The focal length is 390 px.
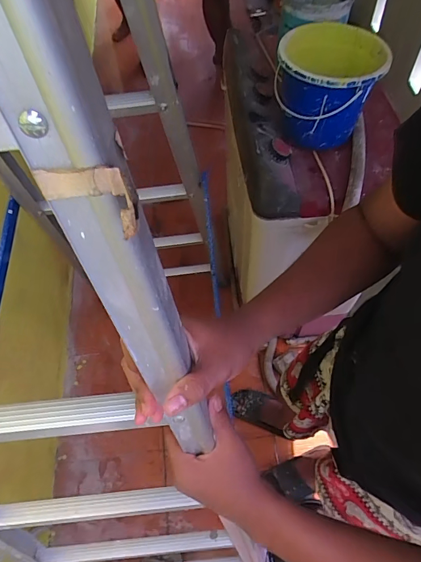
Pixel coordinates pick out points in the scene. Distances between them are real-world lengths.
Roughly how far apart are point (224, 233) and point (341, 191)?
3.973 feet

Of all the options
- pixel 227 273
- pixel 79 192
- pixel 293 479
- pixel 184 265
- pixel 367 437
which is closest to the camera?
pixel 79 192

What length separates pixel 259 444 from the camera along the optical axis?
1545mm

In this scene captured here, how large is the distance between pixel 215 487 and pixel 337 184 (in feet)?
2.33

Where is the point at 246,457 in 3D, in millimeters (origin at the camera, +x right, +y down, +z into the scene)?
(39, 190, 416)

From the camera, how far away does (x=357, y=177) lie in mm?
883

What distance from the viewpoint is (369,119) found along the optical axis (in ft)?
3.24

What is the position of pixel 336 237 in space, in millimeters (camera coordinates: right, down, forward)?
(148, -52, 454)

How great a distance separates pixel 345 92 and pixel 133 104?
420 millimetres

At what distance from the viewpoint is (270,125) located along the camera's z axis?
996 millimetres

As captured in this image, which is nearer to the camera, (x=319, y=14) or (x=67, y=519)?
(x=67, y=519)

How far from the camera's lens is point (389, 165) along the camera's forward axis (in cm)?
91.6

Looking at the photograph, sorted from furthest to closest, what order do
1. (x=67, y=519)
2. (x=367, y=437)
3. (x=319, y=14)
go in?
(x=319, y=14) > (x=67, y=519) > (x=367, y=437)

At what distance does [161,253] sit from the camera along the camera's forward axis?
56.10 inches

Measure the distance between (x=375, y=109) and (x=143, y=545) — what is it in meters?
1.17

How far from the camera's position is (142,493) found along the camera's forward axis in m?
0.61

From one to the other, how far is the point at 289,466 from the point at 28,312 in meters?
1.02

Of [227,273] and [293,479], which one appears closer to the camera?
[293,479]

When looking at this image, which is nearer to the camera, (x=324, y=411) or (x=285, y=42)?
(x=324, y=411)

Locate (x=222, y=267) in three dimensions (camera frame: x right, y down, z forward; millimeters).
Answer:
(63, -76, 2106)

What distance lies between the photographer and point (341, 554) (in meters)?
0.37

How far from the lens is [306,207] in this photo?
2.871ft

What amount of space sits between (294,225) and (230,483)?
644 millimetres
